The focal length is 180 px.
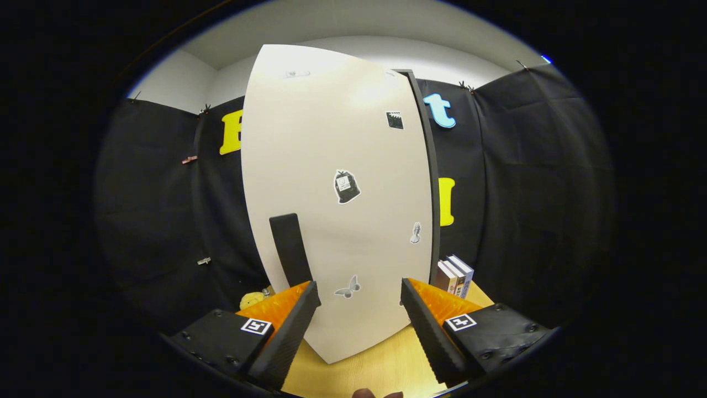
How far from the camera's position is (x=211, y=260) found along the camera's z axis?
2.455ft

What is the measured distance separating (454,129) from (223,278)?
1651mm

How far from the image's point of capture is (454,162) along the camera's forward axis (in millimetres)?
826

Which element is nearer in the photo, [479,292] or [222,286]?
[479,292]

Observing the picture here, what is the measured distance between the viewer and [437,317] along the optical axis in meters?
0.079

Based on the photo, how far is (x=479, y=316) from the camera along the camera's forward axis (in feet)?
0.205

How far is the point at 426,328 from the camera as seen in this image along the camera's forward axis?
0.077 metres

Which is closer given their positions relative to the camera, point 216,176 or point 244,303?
point 244,303

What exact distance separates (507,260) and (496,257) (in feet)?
0.267

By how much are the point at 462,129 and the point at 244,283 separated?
5.238ft

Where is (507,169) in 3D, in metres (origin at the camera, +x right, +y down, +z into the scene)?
(0.804, -0.223, 0.706)

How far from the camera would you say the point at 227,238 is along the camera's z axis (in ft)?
2.579

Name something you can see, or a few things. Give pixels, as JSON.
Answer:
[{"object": "shoe cabinet door", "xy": [337, 165]}]

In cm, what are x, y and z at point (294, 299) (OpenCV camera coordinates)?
(-4.7, 7.9, 11.1)

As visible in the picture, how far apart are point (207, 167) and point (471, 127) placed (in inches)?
58.73

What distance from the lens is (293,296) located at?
11.5 cm

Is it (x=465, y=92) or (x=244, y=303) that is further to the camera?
(x=465, y=92)

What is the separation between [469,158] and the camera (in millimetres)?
817
